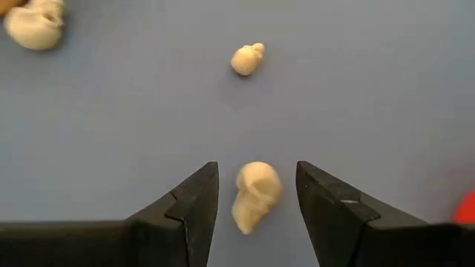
- Looking at the wrist feed, should the fingers be moved up or down to point at the cream-white skull trinket at (x=255, y=194)? Use a full sentence.
- For pointing at the cream-white skull trinket at (x=255, y=194), the required shift in the wrist image is down.
